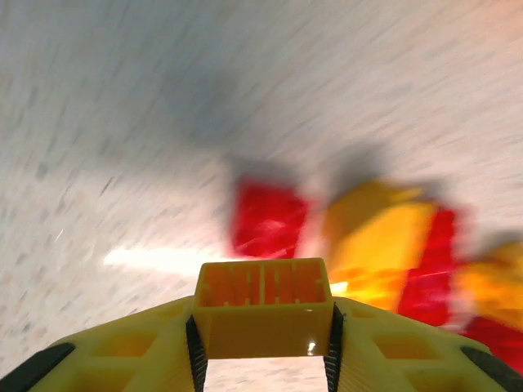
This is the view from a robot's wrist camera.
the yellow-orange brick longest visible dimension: 34 millimetres
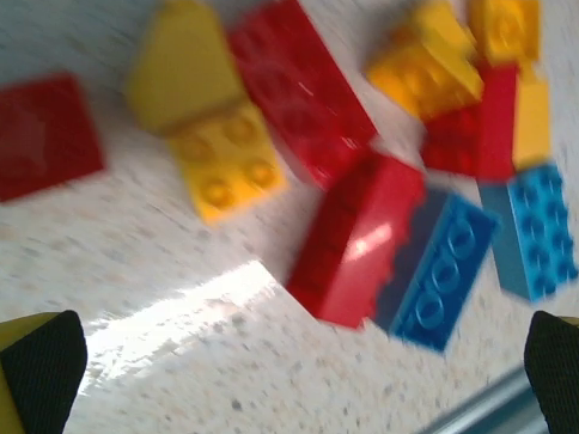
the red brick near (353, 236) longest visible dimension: 62 millimetres
